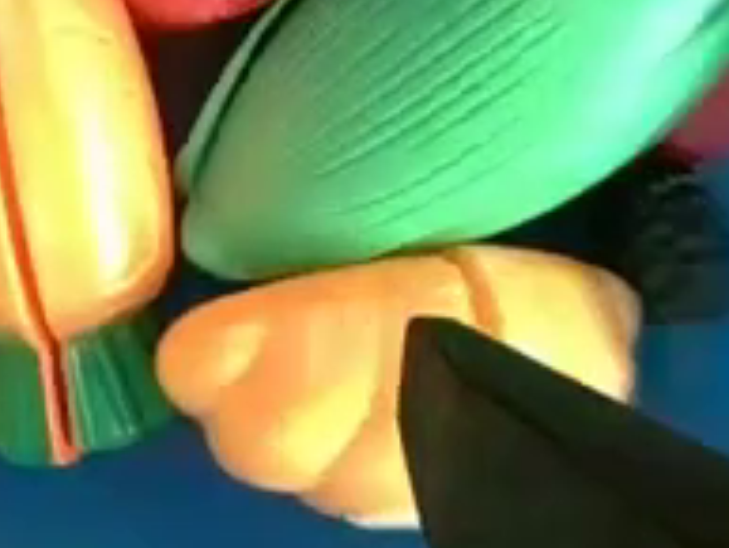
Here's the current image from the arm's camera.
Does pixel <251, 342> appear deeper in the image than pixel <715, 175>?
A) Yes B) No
B) No
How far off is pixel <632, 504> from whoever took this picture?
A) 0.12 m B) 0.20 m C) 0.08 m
C) 0.08 m
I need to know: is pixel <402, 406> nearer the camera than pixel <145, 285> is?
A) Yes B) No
A) Yes
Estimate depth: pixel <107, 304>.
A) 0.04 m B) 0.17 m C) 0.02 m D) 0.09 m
B) 0.17 m
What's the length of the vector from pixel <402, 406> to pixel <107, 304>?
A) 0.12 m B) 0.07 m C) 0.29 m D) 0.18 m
B) 0.07 m
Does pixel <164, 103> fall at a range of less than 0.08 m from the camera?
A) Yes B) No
B) No
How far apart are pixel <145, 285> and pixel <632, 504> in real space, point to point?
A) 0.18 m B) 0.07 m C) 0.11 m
C) 0.11 m
